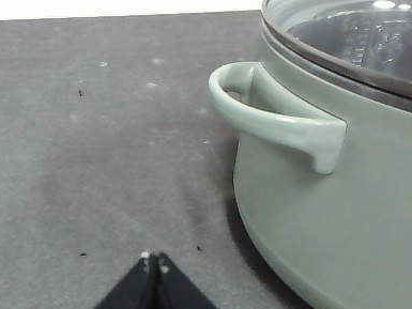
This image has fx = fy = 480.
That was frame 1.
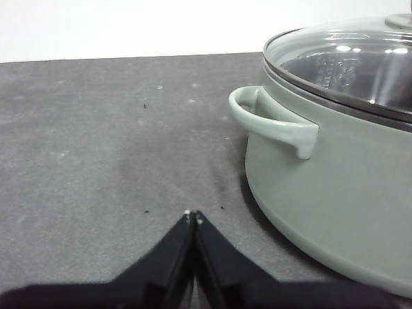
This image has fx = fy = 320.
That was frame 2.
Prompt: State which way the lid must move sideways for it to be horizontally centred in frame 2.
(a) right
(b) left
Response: (b) left

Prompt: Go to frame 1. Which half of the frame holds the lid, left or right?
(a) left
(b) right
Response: (b) right

